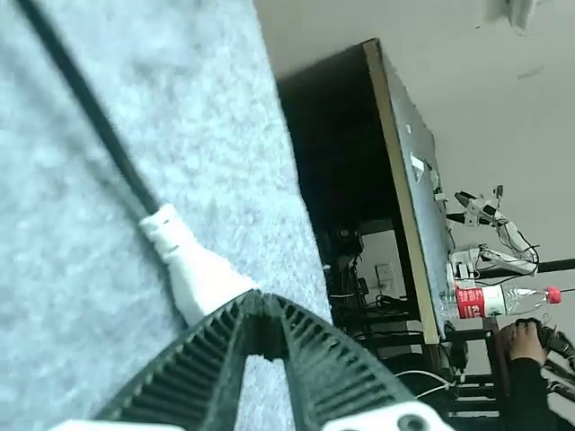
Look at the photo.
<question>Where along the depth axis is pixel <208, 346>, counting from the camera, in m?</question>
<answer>The depth is 0.098 meters.</answer>
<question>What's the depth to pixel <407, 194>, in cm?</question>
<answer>It's roughly 93.3 centimeters from the lens.</answer>
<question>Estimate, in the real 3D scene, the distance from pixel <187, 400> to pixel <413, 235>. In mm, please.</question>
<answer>Somewhere around 882 millimeters.</answer>
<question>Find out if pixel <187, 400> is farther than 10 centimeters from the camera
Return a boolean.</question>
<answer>false</answer>
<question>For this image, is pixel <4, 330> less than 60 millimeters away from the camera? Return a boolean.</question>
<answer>false</answer>
